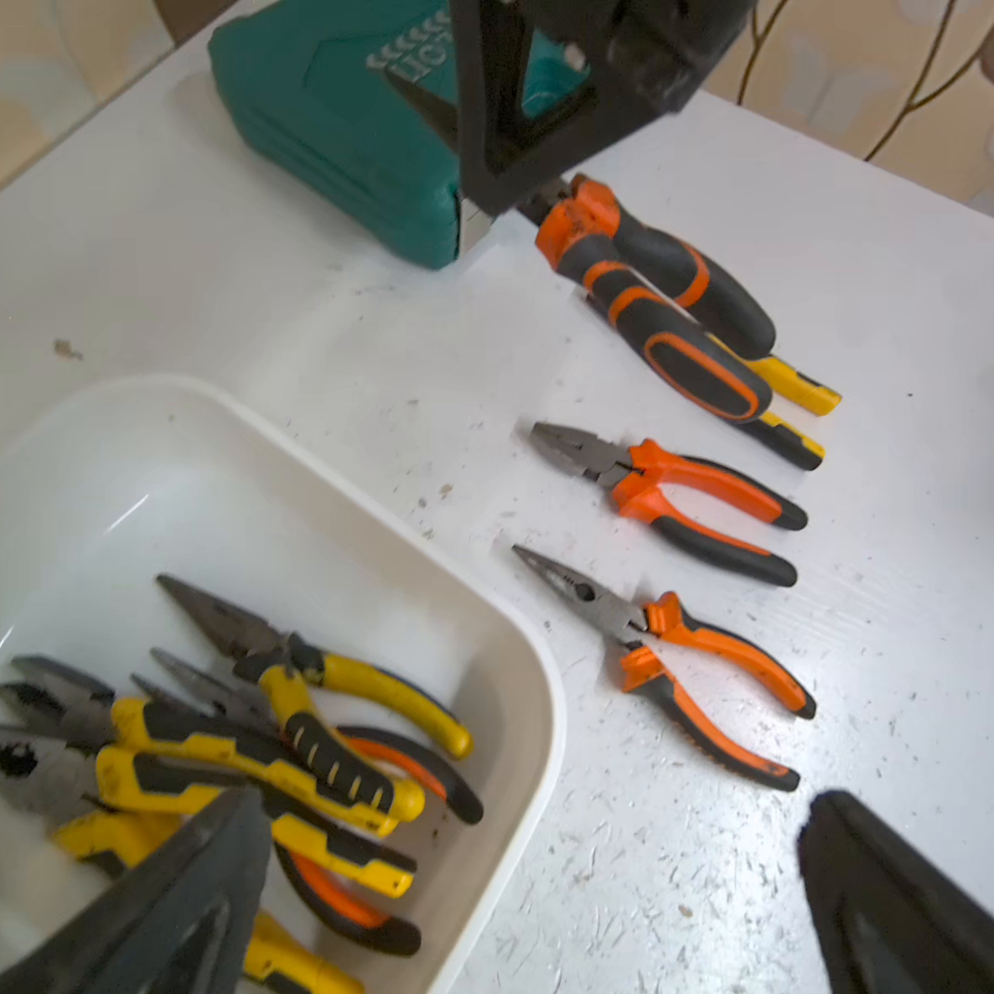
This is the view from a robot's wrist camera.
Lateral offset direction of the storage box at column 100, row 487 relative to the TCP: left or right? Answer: Left.
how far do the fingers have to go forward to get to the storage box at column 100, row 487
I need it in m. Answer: 0.179 metres.
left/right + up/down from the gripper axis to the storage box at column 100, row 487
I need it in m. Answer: Left by 0.208 metres, down by 0.029 metres.
